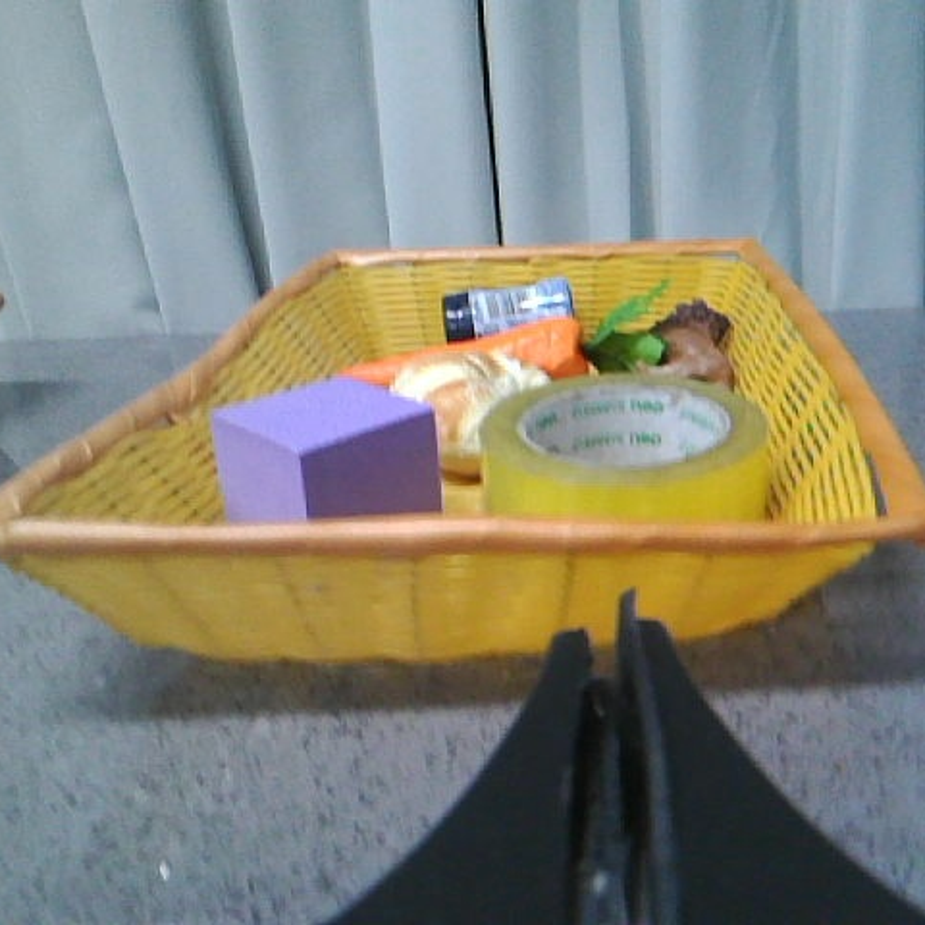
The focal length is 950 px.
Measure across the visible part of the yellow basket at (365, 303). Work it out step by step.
Actual size ≈ 29.3 cm
Edges: (25, 468), (901, 439)
Apparent size = sqrt((901 - 25)^2 + (468 - 439)^2) = 876 px
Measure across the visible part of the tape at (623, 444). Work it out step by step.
Actual size ≈ 10.2 cm
Edges: (484, 447), (766, 447)
Apparent size = 766 - 484 = 282 px
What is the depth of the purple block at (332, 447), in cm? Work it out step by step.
Actual size ≈ 8.2 cm
Edges: (216, 454), (435, 442)
Apparent size = sqrt((435 - 216)^2 + (454 - 442)^2) = 219 px
Distance from the camera = focal length * actual size / apparent size = 950 * 8.2 / 219 = 35.6 cm
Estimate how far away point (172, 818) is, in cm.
25.8
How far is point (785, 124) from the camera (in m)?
0.722
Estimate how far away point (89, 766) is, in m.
0.281
